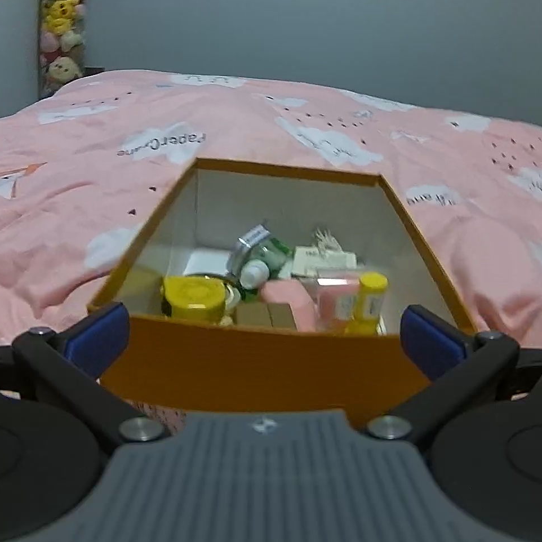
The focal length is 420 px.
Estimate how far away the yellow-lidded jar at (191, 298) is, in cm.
35.1
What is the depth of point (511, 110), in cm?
213.0
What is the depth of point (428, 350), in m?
0.106
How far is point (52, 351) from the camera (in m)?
0.078
